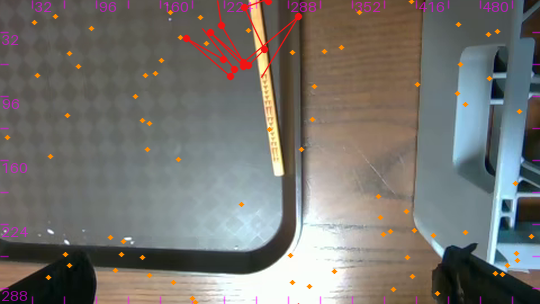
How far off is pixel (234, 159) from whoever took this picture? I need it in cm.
Roughly 27.0 cm.

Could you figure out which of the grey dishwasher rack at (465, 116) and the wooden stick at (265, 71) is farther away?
The wooden stick.

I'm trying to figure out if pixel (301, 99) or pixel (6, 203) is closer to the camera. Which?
Pixel (301, 99).

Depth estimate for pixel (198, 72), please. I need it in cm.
Roughly 25.8 cm.

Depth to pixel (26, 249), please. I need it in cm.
Roughly 30.9 cm.

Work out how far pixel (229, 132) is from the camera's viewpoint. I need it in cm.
Roughly 26.5 cm.

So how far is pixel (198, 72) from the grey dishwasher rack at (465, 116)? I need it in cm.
Roughly 17.0 cm.

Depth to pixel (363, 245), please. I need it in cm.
Roughly 27.7 cm.

